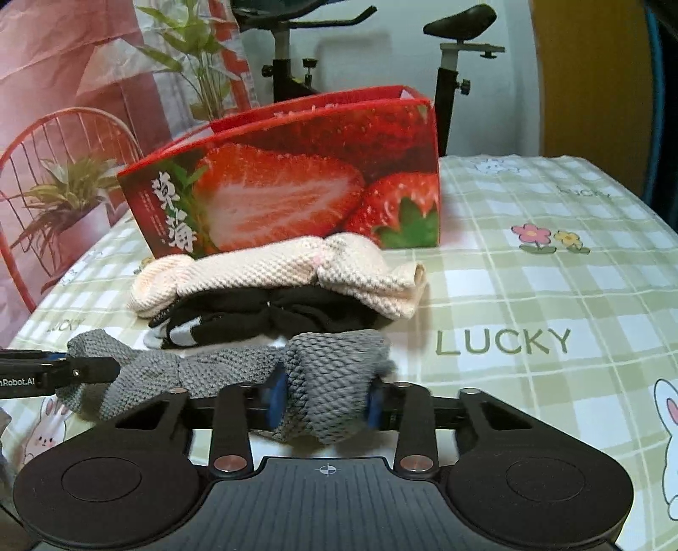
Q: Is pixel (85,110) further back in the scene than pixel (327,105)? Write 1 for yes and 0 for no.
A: 1
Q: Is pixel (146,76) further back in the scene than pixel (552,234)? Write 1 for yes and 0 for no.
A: 1
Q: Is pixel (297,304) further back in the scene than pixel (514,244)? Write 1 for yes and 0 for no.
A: 0
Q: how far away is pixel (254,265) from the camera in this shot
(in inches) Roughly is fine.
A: Maybe 8 in.
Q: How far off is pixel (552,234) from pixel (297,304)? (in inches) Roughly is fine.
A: That's roughly 10 in.
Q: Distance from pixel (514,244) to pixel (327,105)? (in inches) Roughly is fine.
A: Close to 12 in.
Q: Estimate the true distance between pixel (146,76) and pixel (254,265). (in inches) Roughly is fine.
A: That's roughly 29 in.
